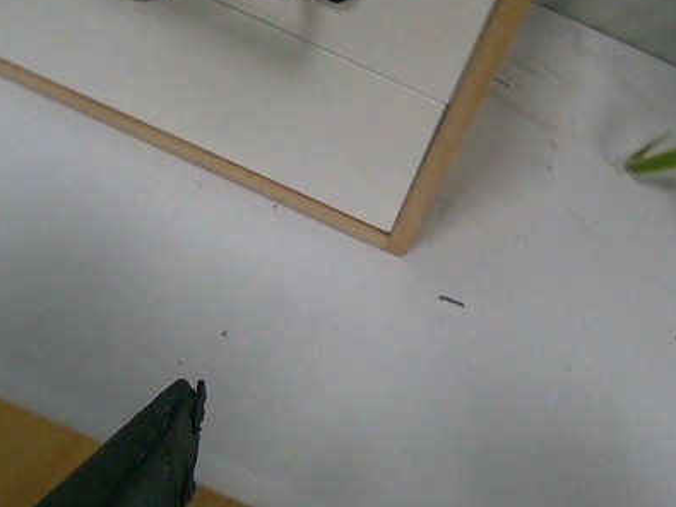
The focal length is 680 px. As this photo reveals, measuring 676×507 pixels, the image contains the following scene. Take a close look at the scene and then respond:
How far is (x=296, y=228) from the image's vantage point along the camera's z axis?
405 mm

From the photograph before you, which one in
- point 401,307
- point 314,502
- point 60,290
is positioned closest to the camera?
point 314,502

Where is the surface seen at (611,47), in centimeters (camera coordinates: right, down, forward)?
(25.3, -19.1, 60.4)

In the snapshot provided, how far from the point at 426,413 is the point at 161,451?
280 millimetres

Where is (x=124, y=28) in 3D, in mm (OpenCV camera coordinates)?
(-108, -114, 350)

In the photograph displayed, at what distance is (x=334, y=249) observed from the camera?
1.318ft

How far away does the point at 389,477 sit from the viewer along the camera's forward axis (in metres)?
0.331

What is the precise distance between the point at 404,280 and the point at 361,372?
67 millimetres

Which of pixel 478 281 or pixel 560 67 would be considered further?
pixel 560 67

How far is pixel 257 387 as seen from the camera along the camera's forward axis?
0.344 m

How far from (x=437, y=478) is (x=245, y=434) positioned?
96 mm

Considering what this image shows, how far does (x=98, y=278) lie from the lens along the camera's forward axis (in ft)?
1.183

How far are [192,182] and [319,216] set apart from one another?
0.252 feet

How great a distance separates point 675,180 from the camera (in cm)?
51.2

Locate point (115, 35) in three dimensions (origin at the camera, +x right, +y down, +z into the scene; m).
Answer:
(-0.114, -0.113, 0.357)

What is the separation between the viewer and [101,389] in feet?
1.077

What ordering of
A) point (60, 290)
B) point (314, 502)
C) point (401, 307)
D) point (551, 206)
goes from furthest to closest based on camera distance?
1. point (551, 206)
2. point (401, 307)
3. point (60, 290)
4. point (314, 502)

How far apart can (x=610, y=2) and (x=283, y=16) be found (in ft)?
1.320

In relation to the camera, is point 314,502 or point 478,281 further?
point 478,281

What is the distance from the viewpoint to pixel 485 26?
27.0cm

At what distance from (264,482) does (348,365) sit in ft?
0.241

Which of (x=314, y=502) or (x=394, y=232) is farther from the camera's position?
(x=394, y=232)

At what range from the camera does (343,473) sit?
328 mm
